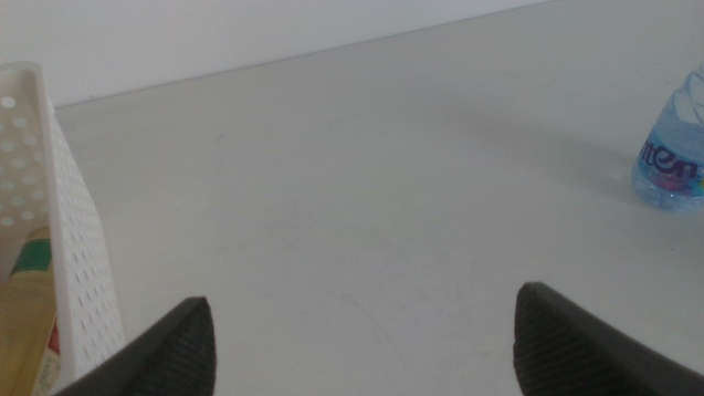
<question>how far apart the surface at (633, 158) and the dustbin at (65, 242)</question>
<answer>Approx. 468 mm</answer>
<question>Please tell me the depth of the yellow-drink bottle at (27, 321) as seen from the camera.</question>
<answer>Approx. 297 mm</answer>
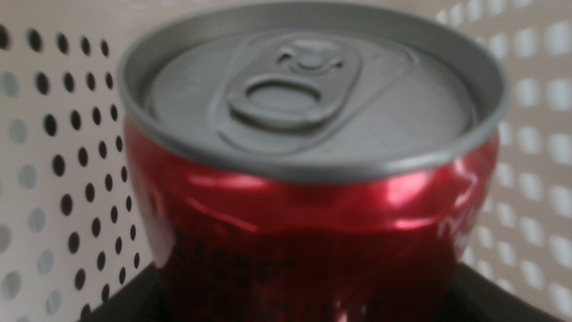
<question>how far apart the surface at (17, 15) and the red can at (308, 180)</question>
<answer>Approx. 117 mm</answer>
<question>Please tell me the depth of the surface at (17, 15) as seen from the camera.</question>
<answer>Approx. 130 mm</answer>
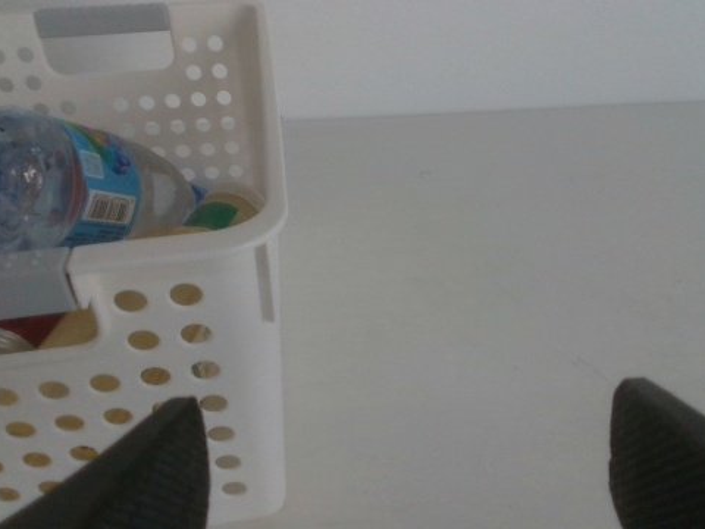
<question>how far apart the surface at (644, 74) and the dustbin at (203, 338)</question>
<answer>Approx. 541 mm</answer>
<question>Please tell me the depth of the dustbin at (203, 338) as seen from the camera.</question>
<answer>Approx. 205 mm</answer>
